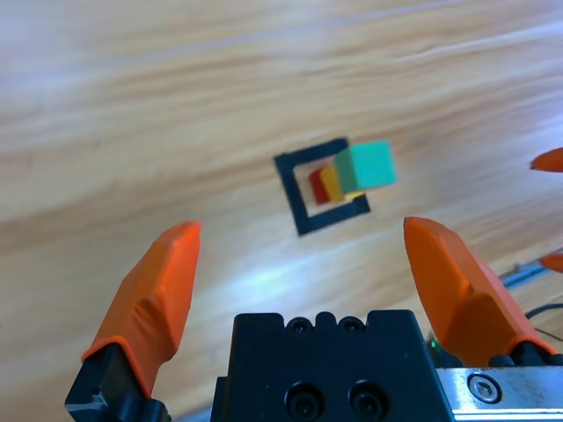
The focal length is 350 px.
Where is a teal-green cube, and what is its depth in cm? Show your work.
Position in the image: (364, 164)
Edge pixels: (338, 172), (392, 160)
Size in the image = √((392 − 338)² + (172 − 160)²) = 55 px
Actual size ≈ 5.7 cm
Distance from the camera = focal length × actual size / size in the image = 350 × 5.7 / 55 = 36.3 cm
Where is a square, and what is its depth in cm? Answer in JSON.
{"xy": [286, 162], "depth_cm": 41.9}
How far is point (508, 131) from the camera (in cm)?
49.0
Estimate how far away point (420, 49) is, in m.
0.47
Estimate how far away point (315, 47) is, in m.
0.44
